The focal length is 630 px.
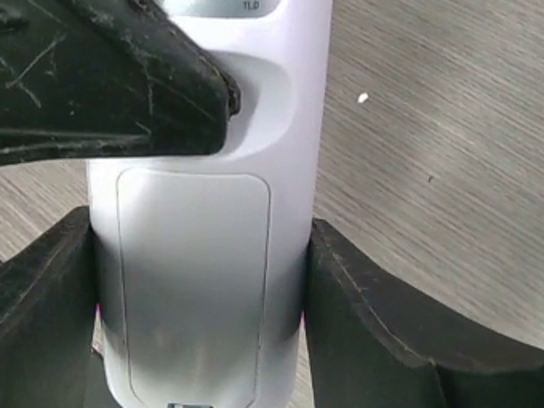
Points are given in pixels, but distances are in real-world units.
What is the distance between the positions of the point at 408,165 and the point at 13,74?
0.23m

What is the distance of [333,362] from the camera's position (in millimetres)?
103

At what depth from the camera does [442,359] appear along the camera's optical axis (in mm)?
71

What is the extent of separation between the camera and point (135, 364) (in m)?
0.13

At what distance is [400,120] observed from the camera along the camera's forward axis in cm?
29.4

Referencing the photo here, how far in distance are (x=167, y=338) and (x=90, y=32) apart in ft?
0.21

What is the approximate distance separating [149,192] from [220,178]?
0.043 feet

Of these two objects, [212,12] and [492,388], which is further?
[212,12]

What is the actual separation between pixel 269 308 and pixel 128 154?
4.4cm

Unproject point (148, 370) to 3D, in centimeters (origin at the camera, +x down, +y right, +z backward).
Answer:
(3.4, -2.6, -13.0)

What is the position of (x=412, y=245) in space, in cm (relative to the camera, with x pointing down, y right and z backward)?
(1.8, 6.3, -29.4)

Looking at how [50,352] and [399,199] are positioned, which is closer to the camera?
[50,352]

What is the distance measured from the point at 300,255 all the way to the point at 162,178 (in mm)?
32

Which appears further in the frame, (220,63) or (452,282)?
(452,282)

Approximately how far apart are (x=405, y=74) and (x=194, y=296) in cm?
20.4

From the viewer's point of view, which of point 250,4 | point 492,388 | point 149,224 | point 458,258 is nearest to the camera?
point 492,388

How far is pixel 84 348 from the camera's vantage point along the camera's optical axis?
11.8 centimetres

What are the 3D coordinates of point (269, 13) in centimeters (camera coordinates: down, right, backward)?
(-2.9, 0.0, -9.4)

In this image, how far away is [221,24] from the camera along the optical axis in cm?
9.4

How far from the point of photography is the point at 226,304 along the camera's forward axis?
12.2 cm

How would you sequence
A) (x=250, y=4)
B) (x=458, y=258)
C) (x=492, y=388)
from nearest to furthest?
(x=492, y=388), (x=250, y=4), (x=458, y=258)

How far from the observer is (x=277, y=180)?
0.364 ft

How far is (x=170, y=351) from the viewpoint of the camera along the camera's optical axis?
0.417 feet
